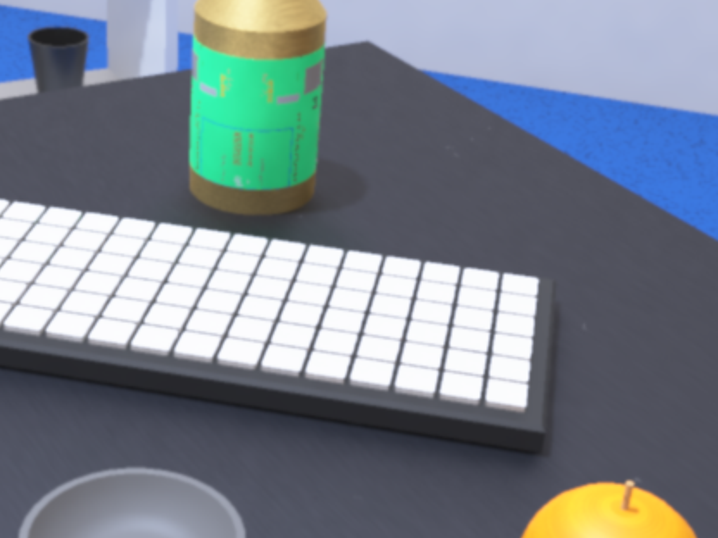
**Question:** Give me the depth of the point at <337, 285>.
**Answer:** Estimated at 65.9 centimeters.

**Question:** Kindly provide the distance between the keyboard @ <171, 311> and the bottle @ <258, 78>.
**Answer:** About 14.9 centimeters apart.

**Question:** From where this photo was taken, how far away is the bottle @ <258, 78>?
**Answer:** I'd say 71.6 centimeters.

**Question:** I'm trying to figure out if the point at <128, 506> or the keyboard @ <171, 311> is closer to the camera. Which?
**Answer:** It looks like the point at <128, 506> is nearer.

